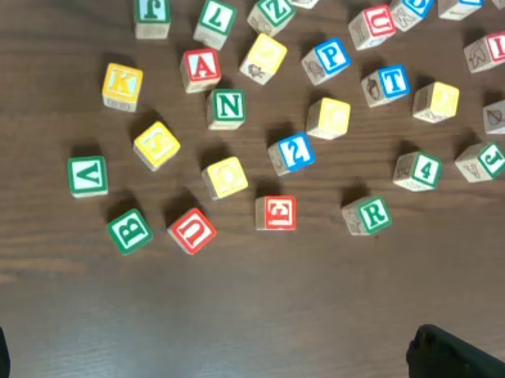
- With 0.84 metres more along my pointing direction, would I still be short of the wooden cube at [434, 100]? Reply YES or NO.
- NO
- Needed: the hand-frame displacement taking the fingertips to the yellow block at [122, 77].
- 0.071 metres to the left; 0.010 metres up; 0.300 metres forward
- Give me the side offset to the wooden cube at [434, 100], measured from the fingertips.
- 0.233 metres to the right
